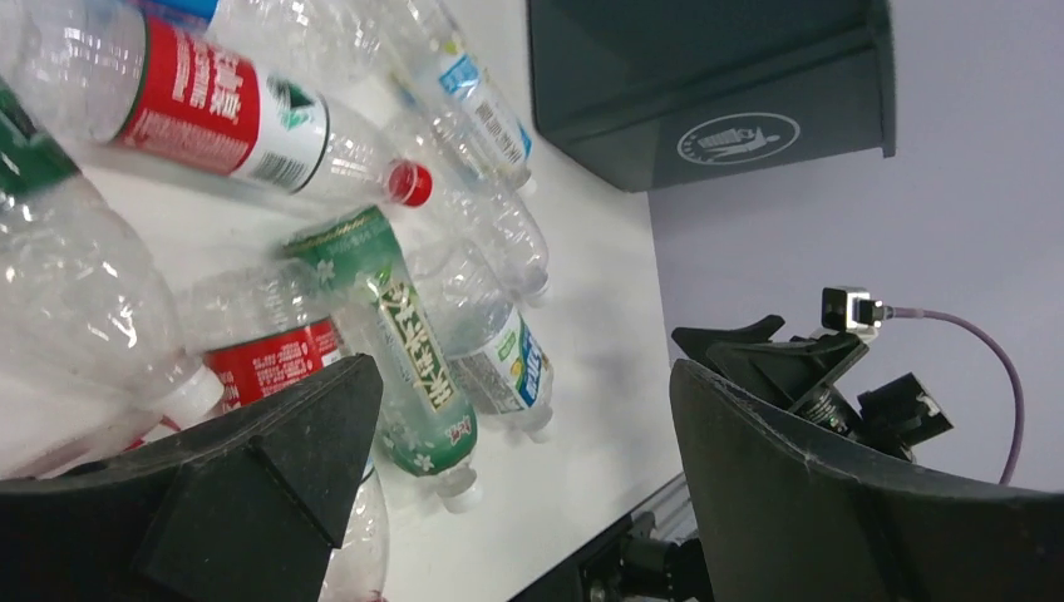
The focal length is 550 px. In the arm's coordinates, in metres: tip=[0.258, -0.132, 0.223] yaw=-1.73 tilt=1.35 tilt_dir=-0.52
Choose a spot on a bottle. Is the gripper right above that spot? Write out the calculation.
Bottle: at (427, 429)
Where the gripper would land: (199, 398)
Error right in the picture ≈ 0.134 m
Error up in the picture ≈ -0.009 m
Picture right, in the arm's axes = (cos(yaw), sin(yaw)) = (cos(-1.73), sin(-1.73)) = (-0.159, -0.987)
Picture up, in the arm's axes = (-sin(yaw), cos(yaw)) = (0.987, -0.159)
Move = error right × picture right + error up × picture up = 0.134 × (-0.159, -0.987) + (-0.009) × (0.987, -0.159) = (-0.030, -0.131) m
Target = tip + move = (0.258, -0.132) + (-0.030, -0.131) = (0.228, -0.263) m
Length of the move = √((-0.030)² + (-0.131)²) = 0.134 m
Lined up (within 0.02 m)? 0.134 ≥ 0.02, so no
